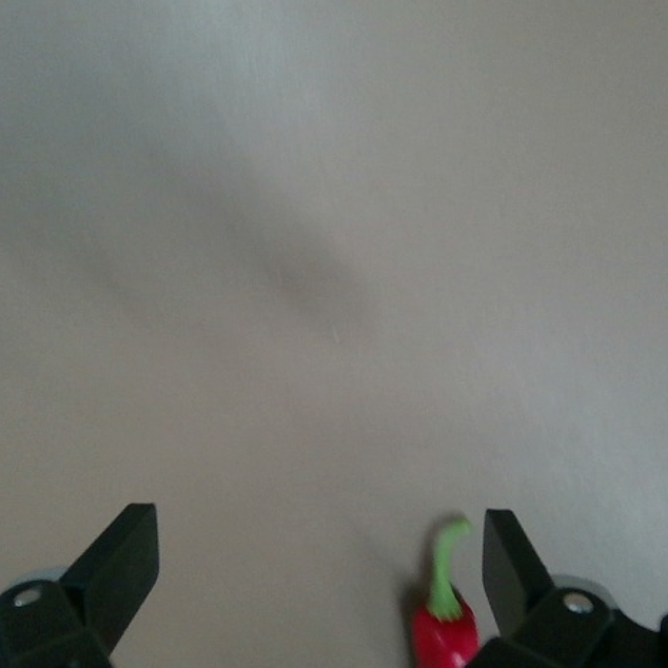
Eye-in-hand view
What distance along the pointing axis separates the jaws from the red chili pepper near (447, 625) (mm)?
The red chili pepper near (447, 625): 117 mm.
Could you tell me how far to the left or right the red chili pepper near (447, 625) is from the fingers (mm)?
Probably 58 mm to the right.
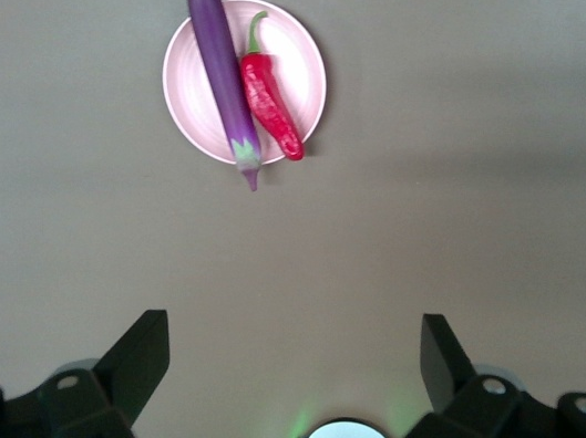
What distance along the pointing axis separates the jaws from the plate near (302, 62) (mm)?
The plate near (302, 62): 363 mm.
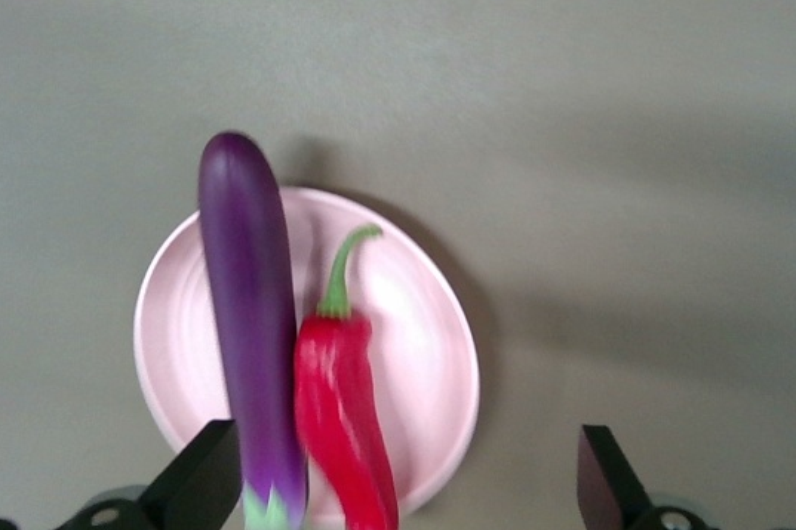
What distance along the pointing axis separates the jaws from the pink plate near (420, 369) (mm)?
The pink plate near (420, 369): 150 mm.
